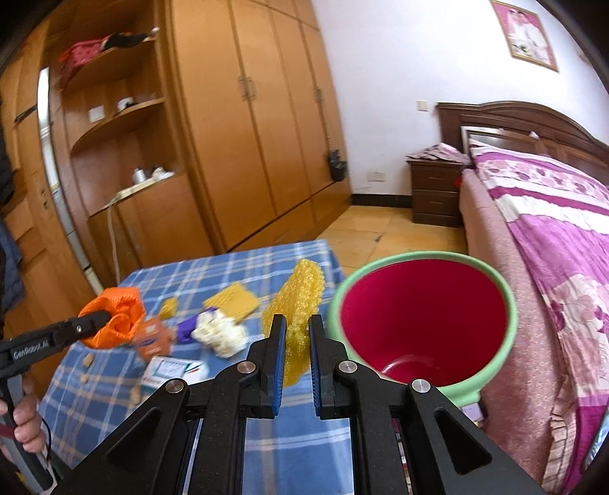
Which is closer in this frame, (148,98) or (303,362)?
(303,362)

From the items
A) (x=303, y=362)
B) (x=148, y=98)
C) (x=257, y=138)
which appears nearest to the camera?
(x=303, y=362)

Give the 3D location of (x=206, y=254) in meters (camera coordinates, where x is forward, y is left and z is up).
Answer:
(1.054, 0.436, 0.030)

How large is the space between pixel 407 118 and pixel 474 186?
97.6cm

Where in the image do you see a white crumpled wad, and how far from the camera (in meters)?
(221, 335), 0.269 meters

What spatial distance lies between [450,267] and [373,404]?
13.25 inches

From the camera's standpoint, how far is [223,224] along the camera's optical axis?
1033 millimetres

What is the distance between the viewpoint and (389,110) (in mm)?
1631

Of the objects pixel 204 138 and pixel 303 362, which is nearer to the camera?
pixel 303 362

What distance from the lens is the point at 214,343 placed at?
10.55 inches

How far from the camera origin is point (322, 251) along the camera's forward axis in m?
0.477

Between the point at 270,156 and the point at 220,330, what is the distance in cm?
115.5

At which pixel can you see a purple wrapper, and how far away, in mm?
(187,328), 306 mm

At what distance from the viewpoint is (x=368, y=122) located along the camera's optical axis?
1.791 m

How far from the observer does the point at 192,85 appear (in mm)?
720

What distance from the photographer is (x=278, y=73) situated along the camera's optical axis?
1.118m

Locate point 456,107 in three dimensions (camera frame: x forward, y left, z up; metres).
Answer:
(1.268, -1.267, 1.229)

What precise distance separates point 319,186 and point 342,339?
159.2 cm

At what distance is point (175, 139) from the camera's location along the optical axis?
2.685 feet
